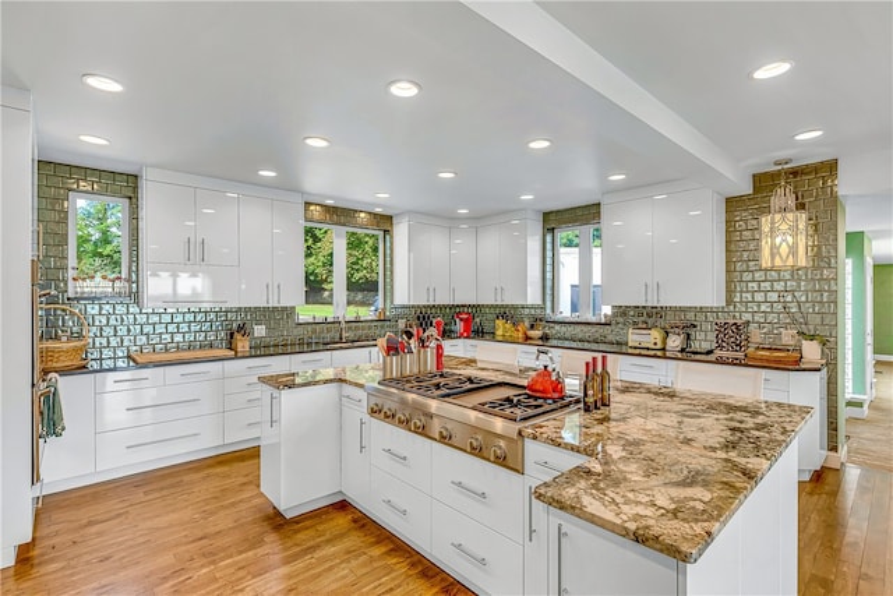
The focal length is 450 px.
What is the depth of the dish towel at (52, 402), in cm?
266.8
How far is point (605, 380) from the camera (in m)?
2.117
